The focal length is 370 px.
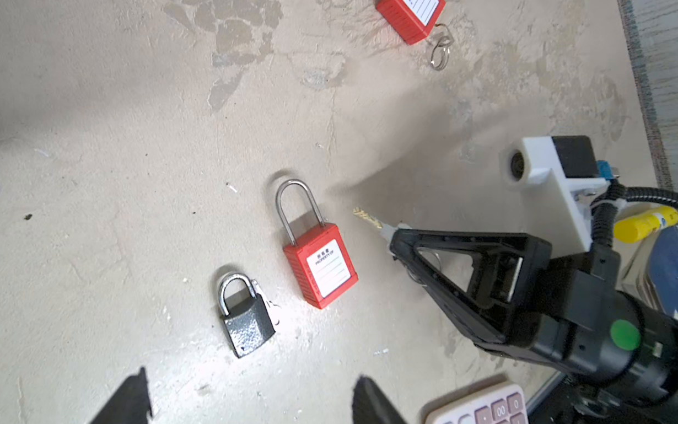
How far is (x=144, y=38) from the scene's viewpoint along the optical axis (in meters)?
0.210

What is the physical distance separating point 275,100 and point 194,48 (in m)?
0.066

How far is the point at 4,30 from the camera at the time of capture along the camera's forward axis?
16.5 cm

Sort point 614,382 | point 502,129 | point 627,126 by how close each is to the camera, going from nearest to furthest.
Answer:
point 614,382
point 502,129
point 627,126

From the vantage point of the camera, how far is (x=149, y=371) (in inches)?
8.71

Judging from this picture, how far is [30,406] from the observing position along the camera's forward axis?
18.3cm

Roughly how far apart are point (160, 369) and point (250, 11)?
0.779ft

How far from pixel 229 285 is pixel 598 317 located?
20.8 centimetres

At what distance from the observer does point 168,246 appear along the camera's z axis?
0.737ft

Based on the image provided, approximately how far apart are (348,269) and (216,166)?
0.120 meters

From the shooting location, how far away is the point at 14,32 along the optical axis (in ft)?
0.550

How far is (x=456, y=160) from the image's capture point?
377 mm

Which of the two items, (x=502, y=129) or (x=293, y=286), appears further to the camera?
(x=502, y=129)

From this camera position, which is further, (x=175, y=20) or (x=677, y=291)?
(x=677, y=291)

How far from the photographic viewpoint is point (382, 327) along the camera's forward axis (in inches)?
13.08

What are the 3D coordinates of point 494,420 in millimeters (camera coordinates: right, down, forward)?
(133, 175, 390)

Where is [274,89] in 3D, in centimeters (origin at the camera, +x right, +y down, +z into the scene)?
(-4.9, -8.5, 26.5)

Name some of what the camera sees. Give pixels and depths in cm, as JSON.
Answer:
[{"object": "small key", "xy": [369, 216], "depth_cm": 31.2}]
